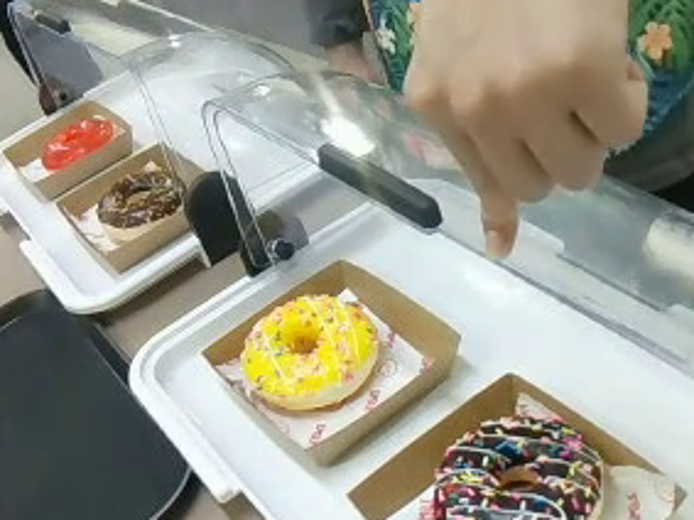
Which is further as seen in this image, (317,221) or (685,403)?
(317,221)

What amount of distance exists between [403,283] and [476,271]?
0.187ft

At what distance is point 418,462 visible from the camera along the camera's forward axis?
511 millimetres

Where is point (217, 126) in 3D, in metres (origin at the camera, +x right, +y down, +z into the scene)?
(-0.095, -0.098, 0.637)

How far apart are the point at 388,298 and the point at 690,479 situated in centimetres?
24.9

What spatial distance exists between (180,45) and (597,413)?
44.7 cm

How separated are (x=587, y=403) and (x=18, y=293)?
21.65 inches

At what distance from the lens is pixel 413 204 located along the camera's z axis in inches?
16.09

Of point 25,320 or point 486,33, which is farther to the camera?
point 25,320

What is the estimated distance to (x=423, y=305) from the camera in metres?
0.645

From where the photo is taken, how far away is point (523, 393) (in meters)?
0.527

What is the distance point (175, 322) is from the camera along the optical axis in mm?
720

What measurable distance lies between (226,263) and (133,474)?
0.225 meters

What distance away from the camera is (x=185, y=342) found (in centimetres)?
66.4

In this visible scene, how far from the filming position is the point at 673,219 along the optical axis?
389 millimetres

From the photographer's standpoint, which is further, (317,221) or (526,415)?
(317,221)

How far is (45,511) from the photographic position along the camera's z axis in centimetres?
59.2

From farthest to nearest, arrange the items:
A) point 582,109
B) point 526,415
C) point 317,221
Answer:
point 317,221 → point 526,415 → point 582,109

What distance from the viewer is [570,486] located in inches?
17.46

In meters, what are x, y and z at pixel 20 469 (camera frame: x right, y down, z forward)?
(-0.250, 0.157, 0.632)

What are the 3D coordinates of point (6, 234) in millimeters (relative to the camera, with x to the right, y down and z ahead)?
(-367, -31, 910)

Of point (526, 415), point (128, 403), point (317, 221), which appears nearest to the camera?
point (526, 415)

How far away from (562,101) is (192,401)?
0.419 m
